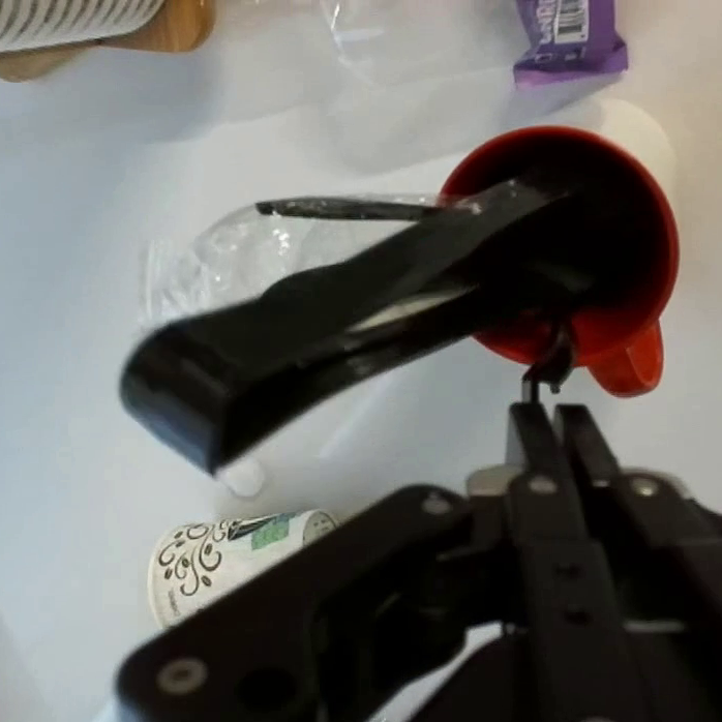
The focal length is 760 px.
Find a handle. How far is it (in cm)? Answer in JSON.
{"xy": [633, 366], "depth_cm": 29.9}
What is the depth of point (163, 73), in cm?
41.0
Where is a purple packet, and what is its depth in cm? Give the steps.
Location: (568, 47)
Edge pixels: (530, 42), (624, 42)
Apparent size = 624 - 530 = 94 px
Actual size: about 4.0 cm
Distance = focal length * actual size / apparent size = 760 * 4.0 / 94 = 32.3 cm
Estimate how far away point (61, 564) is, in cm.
66.2
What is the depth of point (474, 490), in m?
0.137
